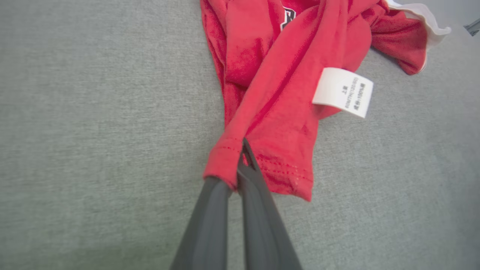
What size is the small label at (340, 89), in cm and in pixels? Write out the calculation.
Real size ≈ 3.2 cm
Opposite edges: (318, 83), (370, 98)
Size in the image = √((370 − 318)² + (98 − 83)²) = 54 px
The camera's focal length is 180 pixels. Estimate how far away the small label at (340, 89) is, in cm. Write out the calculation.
Depth = focal length × real size / size in the image = 180 × 3.2 / 54 = 10.7 cm
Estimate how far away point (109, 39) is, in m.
0.14
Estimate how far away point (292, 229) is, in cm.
12.6
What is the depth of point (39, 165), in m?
0.10
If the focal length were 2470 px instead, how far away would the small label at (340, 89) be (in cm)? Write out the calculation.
Depth = focal length × real size / size in the image = 2470 × 3.2 / 54 = 146.4 cm
